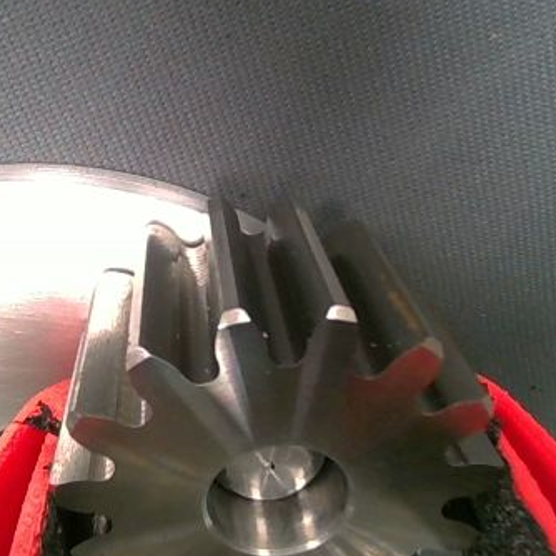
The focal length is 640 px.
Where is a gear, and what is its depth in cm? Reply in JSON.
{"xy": [267, 470], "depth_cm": 7.6}
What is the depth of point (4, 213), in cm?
9.1
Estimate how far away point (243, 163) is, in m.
0.096
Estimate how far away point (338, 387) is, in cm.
6.5
